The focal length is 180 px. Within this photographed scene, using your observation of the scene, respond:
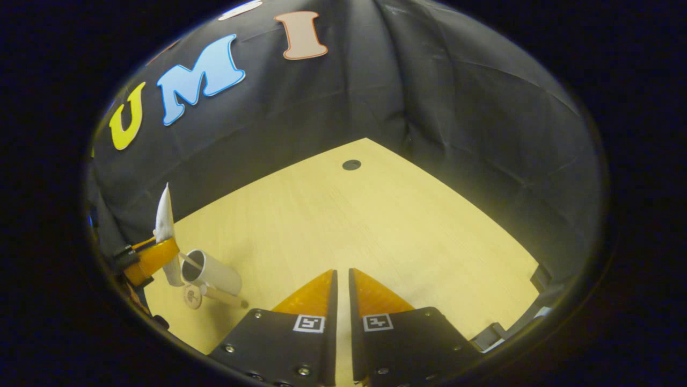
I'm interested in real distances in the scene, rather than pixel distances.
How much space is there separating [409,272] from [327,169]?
41.4 centimetres

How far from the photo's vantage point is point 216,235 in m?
0.391

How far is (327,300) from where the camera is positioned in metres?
0.091

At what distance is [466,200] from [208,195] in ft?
2.730

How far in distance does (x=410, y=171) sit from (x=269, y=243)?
42.4 centimetres

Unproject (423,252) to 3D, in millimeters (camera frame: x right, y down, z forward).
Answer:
(144, 113, 279)

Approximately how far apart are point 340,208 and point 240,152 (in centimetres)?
41.6

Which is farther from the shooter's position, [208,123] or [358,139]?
[358,139]

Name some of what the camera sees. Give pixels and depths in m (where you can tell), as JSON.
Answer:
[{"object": "round coaster", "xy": [190, 296]}, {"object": "tube", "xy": [163, 215]}, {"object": "white cup", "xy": [212, 271], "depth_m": 0.210}, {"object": "pale wooden table", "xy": [349, 215], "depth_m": 0.382}, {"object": "wooden handle", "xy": [223, 296], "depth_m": 0.192}]

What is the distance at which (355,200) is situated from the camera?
41.5 centimetres

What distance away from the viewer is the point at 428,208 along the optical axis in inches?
13.84

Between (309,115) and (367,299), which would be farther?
(309,115)

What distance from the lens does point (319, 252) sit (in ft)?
1.057

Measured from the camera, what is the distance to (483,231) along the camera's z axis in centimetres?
27.3

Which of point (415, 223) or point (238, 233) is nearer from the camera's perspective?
point (415, 223)

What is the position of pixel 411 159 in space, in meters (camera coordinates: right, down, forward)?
(0.312, -0.204, 0.750)

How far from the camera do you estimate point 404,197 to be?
0.391 meters

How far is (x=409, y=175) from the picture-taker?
448 mm
